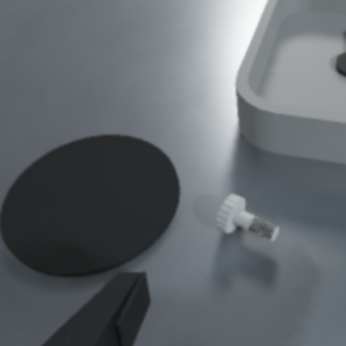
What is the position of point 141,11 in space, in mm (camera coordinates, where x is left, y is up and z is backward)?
(23, 136, -353)

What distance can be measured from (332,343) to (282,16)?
0.844 feet

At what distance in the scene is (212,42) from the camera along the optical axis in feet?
1.013

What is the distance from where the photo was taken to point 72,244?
0.663 feet

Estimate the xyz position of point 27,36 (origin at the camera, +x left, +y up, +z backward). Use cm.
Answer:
(11.0, 10.7, -35.0)

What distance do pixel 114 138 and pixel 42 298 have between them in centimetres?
10.1

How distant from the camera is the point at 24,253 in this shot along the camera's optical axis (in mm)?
204

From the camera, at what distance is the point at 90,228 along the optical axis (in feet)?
0.678

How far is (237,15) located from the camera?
0.330 meters

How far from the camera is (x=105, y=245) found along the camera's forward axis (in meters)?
0.198

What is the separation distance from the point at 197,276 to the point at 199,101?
129mm

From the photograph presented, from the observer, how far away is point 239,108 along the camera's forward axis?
0.224m

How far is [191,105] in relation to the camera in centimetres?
26.4

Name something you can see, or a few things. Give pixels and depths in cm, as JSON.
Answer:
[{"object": "bolt", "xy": [236, 215], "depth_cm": 18.3}, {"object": "coaster", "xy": [90, 206], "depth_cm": 21.6}]
